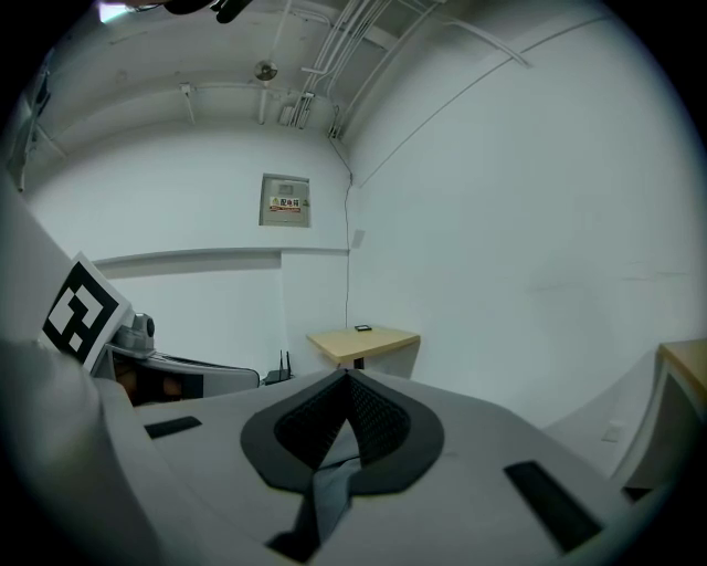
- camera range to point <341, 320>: 146 centimetres
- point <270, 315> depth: 125 centimetres
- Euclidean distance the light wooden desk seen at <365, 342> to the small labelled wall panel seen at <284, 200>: 129 centimetres
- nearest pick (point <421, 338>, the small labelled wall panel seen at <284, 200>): Point <421, 338>
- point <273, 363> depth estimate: 122 centimetres
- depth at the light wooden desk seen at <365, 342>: 91 centimetres
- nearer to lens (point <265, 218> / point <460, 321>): Point <460, 321>
